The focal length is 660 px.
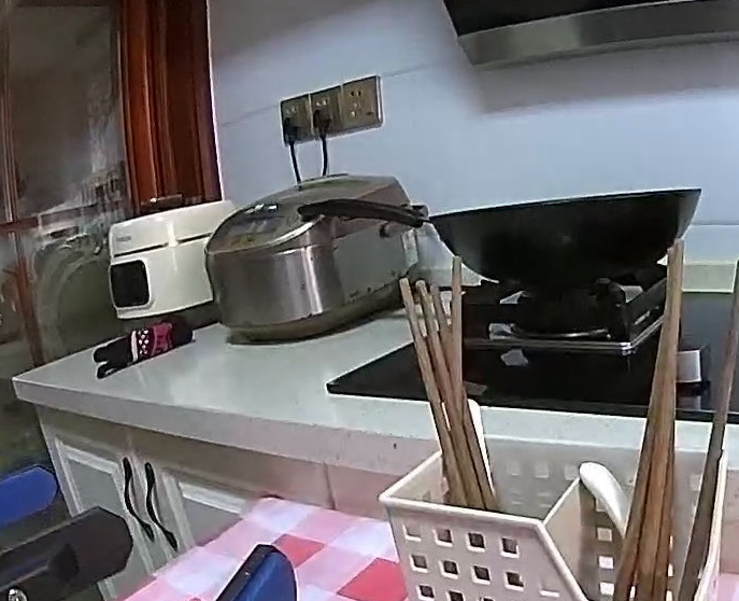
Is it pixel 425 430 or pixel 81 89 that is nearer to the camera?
pixel 425 430

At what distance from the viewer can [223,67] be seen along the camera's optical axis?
145.2cm

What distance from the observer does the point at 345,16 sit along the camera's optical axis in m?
1.210

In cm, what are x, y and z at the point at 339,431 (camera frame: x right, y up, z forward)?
(-2.7, -11.0, 56.2)

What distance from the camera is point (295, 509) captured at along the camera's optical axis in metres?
0.631

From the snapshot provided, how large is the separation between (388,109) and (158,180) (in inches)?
23.95

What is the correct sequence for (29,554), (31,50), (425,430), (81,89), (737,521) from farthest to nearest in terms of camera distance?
1. (81,89)
2. (31,50)
3. (425,430)
4. (737,521)
5. (29,554)

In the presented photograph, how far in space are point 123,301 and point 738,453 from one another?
1.089 metres

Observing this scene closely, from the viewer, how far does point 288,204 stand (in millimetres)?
936

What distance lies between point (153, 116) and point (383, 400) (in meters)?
1.133

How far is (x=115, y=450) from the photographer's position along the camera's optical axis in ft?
3.019

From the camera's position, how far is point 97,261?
4.960 ft

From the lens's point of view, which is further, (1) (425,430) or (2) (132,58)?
(2) (132,58)

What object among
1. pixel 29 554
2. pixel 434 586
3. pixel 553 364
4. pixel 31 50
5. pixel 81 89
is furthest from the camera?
pixel 81 89

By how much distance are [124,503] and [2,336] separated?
1.850 feet

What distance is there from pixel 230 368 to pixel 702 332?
1.890 feet

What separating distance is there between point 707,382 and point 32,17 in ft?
4.828

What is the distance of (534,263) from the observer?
0.664 metres

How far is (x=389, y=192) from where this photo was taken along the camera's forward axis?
1027 millimetres

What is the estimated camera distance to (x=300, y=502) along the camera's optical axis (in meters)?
0.667

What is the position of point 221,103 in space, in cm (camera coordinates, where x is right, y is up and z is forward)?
(-35.8, 45.1, 147.2)

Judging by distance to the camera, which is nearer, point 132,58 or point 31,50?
point 31,50

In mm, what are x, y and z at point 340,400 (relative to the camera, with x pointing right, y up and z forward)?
(-29, -94, 635)
